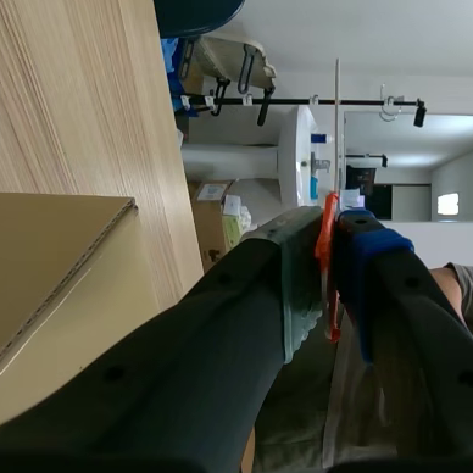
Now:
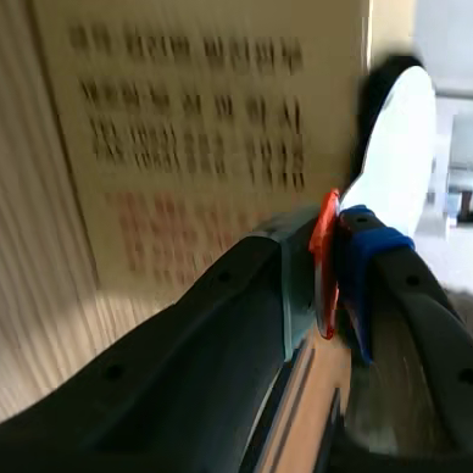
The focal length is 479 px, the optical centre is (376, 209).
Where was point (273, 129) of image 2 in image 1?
out of view
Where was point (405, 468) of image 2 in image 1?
on the gripper
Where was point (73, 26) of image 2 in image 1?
out of view
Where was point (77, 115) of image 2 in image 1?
out of view
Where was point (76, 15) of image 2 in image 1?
out of view
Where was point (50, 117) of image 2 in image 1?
out of view
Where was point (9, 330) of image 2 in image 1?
out of view
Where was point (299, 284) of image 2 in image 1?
on the gripper
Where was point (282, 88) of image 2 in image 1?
out of view
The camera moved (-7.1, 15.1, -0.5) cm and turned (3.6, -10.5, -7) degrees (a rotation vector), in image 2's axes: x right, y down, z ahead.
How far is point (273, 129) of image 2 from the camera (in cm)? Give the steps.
Match in image 1: out of view, so can't triangulate
Estimated depth ≈ 14.1 cm
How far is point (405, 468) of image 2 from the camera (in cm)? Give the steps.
Match in image 1: it moves with the camera, so can't triangulate
Estimated depth ≈ 4.3 cm
